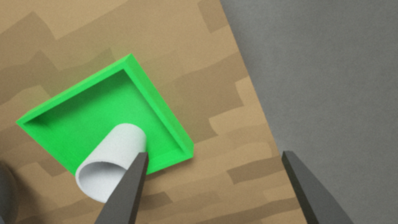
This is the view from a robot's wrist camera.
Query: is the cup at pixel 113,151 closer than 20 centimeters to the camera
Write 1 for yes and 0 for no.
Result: 0
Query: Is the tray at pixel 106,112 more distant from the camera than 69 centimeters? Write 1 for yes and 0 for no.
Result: 0
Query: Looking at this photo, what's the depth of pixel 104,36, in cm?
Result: About 25.5 centimeters
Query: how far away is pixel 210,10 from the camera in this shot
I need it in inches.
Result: About 9.3 inches
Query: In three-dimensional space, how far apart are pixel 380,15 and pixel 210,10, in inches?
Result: About 43.9 inches
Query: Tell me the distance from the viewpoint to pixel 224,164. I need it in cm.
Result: About 34.3 centimeters
